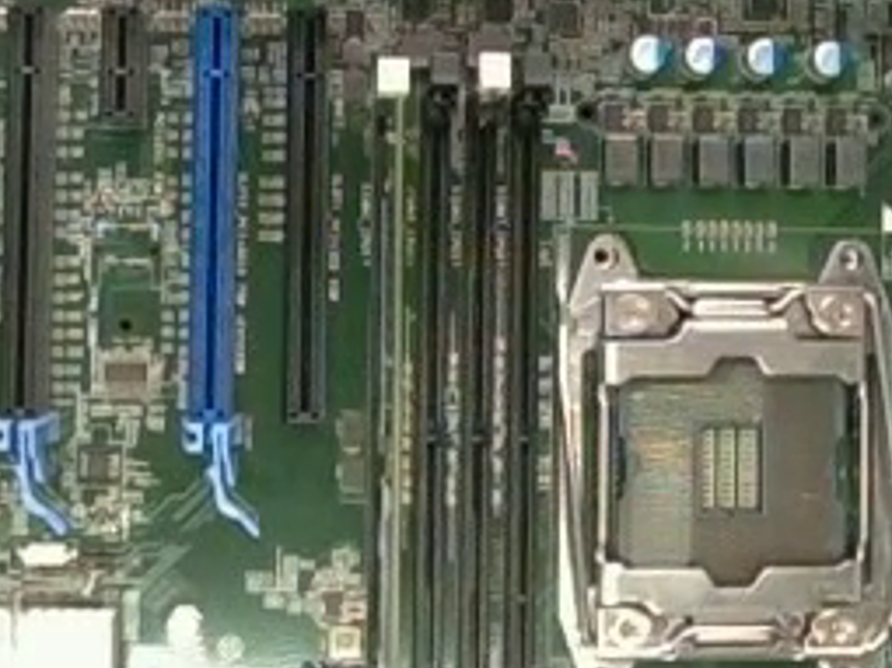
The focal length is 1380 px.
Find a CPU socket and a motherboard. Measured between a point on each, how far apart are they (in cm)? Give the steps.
CPU socket: pixel (732, 498), depth ~ 31.2 cm
Motherboard: pixel (267, 253), depth ~ 31.4 cm
Offset across the image ~ 11.9 cm
Depth offset = 31.4 - 31.2 = 0.2 cm
Distance = sqrt(offset across the image**2 + depth offset**2) = sqrt(11.9**2 + 0.2**2) = 11.9 cm
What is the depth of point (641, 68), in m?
0.311
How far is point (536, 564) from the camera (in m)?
0.311
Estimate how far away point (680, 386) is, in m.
0.312
